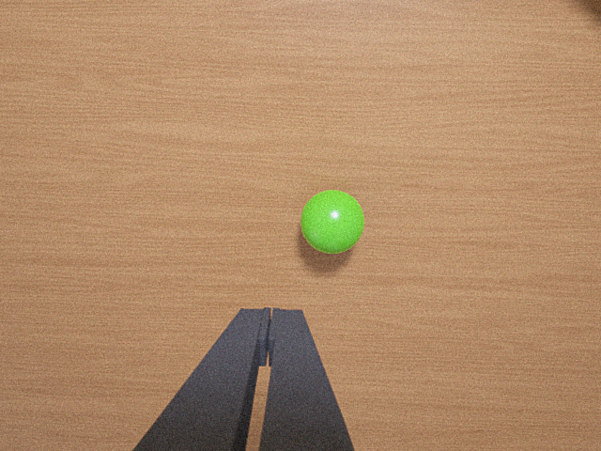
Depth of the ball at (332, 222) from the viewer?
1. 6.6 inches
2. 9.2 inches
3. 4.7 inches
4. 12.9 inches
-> 2. 9.2 inches
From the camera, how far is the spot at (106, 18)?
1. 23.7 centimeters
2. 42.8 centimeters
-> 1. 23.7 centimeters
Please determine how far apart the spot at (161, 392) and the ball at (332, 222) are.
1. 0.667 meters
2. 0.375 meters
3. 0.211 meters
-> 3. 0.211 meters
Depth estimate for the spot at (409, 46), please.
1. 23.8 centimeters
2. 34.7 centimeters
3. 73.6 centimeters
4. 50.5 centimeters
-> 1. 23.8 centimeters
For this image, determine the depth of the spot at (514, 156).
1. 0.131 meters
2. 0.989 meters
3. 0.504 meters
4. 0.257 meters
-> 4. 0.257 meters
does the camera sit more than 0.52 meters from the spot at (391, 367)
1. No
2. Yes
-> 1. No
